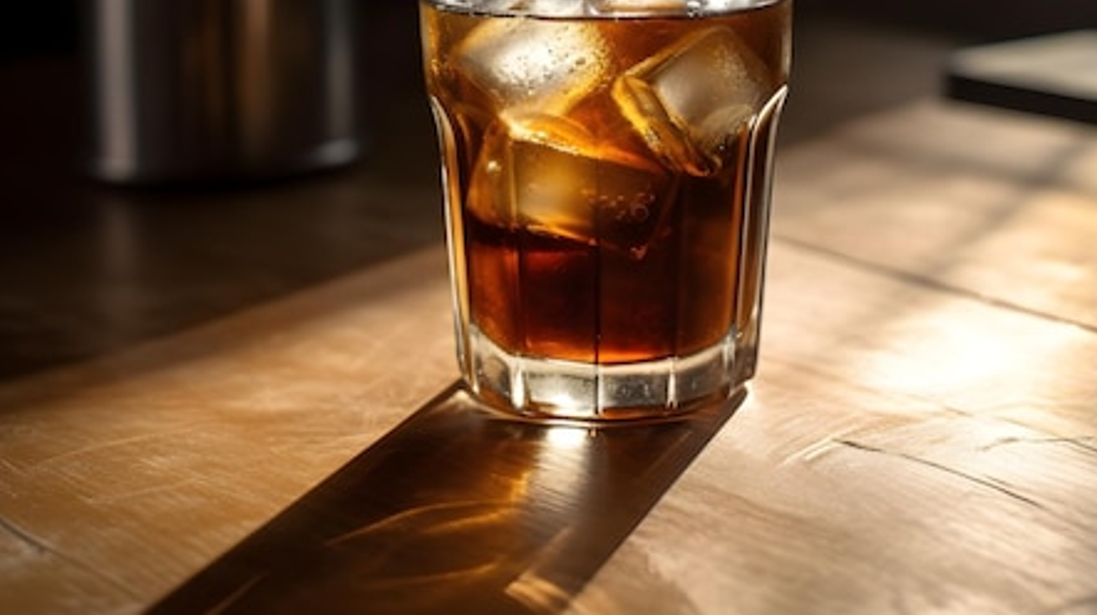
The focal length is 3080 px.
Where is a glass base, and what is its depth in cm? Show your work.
Position in the image: (604, 383)
Endpoints: (467, 383), (750, 375)
Size in pixels = sqrt((750 - 467)^2 + (383 - 375)^2) = 283 px
Physical size ≈ 6.4 cm
Distance = focal length * physical size / size in pixels = 3080 * 6.4 / 283 = 69.7 cm
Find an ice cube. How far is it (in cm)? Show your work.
Position in the image: (569, 184)
Endpoints: (477, 162), (666, 207)
Size in pixels = sqrt((666 - 477)^2 + (207 - 162)^2) = 194 px
Physical size ≈ 4.3 cm
Distance = focal length * physical size / size in pixels = 3080 * 4.3 / 194 = 68.3 cm
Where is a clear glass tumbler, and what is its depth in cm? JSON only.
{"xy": [606, 132], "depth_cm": 68.1}
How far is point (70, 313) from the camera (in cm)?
78.9
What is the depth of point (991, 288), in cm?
80.1
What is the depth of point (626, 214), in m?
0.684
